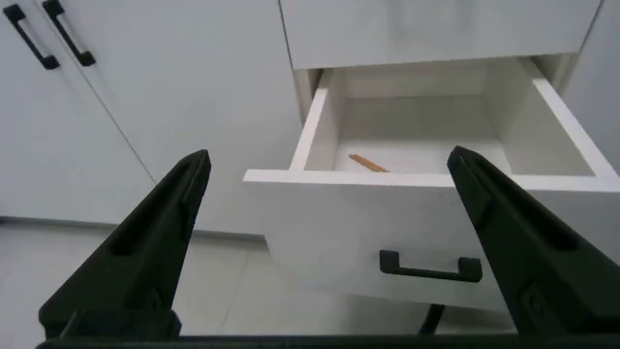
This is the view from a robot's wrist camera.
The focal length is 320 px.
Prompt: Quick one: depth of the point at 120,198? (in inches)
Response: About 31.1in

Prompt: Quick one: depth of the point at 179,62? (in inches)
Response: About 20.0in

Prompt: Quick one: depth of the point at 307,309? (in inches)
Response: About 29.4in

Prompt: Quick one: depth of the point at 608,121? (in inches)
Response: About 17.6in

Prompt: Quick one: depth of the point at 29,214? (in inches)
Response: About 37.0in

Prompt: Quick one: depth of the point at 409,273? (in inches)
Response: About 14.5in

